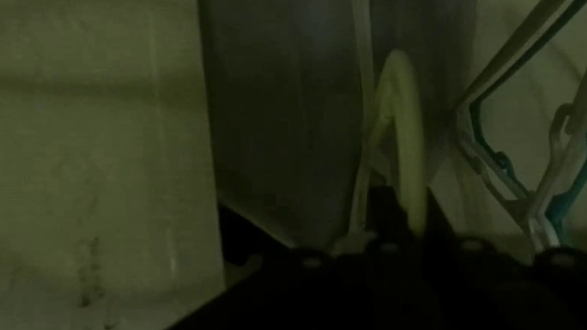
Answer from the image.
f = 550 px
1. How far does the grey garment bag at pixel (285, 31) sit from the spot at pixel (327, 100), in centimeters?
approximately 7.3 centimeters
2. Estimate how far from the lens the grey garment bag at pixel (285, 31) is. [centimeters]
approximately 39.0 centimeters
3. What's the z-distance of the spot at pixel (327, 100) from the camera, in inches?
approximately 17.3 inches
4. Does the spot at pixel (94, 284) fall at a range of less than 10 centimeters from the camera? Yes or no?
no
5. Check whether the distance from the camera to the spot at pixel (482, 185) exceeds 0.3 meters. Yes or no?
yes
